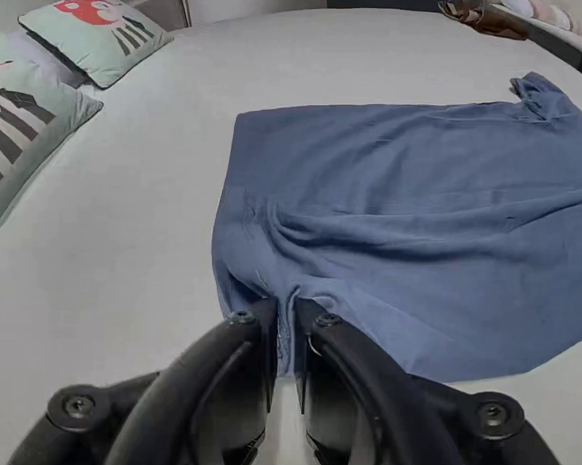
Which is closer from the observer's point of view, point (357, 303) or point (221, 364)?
point (221, 364)

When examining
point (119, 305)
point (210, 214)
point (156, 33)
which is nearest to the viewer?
point (119, 305)

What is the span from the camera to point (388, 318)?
16.5 cm

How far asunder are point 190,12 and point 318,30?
2204 mm

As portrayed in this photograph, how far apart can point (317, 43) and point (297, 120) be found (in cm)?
36.2

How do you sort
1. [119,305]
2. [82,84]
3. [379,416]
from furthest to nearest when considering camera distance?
[82,84], [119,305], [379,416]

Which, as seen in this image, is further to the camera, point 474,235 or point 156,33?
point 156,33

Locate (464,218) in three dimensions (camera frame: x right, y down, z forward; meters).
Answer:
(0.146, -0.007, 0.200)

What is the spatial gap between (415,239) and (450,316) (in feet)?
0.210

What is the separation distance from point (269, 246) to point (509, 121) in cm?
36.2

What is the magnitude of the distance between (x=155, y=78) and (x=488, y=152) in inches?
25.76

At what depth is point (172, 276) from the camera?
8.29 inches

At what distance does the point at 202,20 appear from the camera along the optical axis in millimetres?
1931

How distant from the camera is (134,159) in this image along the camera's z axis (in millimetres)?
313

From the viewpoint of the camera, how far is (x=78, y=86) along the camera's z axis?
1.895 feet

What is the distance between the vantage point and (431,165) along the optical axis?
24.5cm

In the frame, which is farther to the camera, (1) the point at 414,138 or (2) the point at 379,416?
(1) the point at 414,138

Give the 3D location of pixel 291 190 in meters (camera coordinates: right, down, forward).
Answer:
(0.000, -0.038, 0.245)

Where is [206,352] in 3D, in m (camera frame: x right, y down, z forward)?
(-0.025, 0.036, 0.075)

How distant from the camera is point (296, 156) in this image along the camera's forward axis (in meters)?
0.273

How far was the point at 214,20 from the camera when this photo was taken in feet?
6.377

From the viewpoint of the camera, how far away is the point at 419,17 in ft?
2.272

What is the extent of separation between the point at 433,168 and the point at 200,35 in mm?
912
